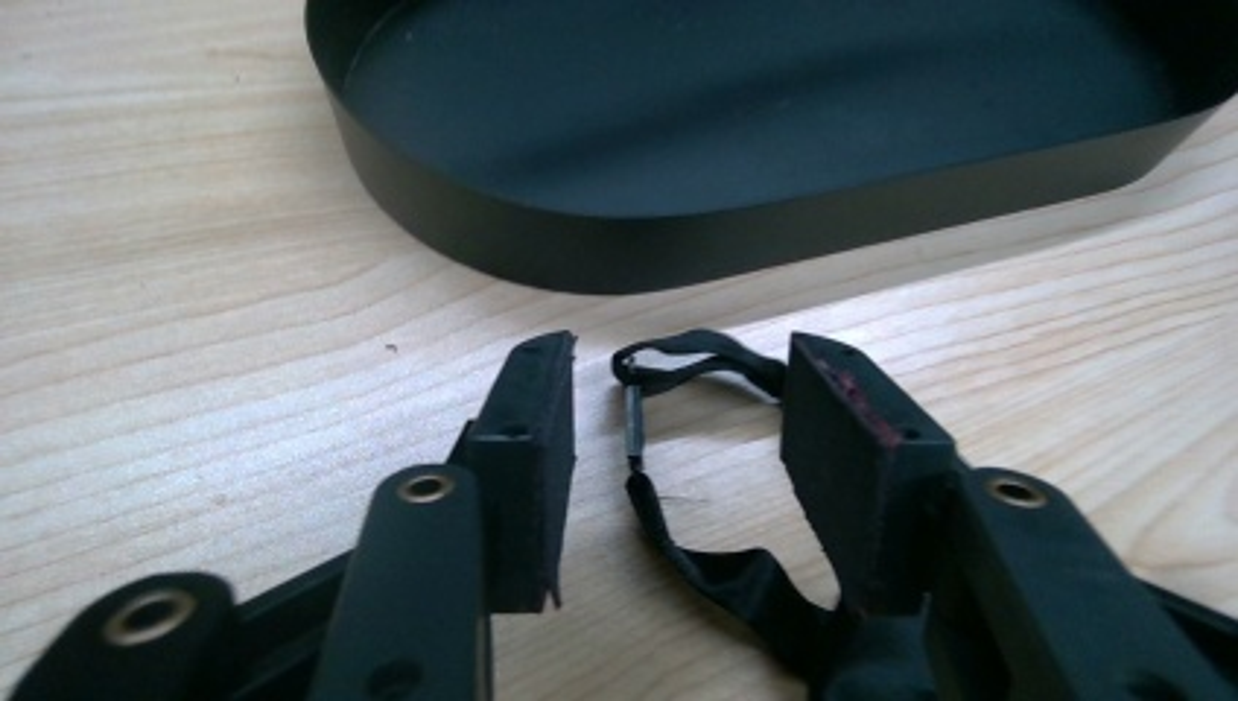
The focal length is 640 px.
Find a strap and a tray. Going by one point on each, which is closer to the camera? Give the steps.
Strap: pixel (740, 579), depth ~ 11.8 cm
Tray: pixel (617, 147), depth ~ 18.5 cm
Compare the depths: 11.8 < 18.5
Answer: strap
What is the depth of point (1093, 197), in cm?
19.9
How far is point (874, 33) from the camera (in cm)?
22.7
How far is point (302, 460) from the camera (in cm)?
13.3
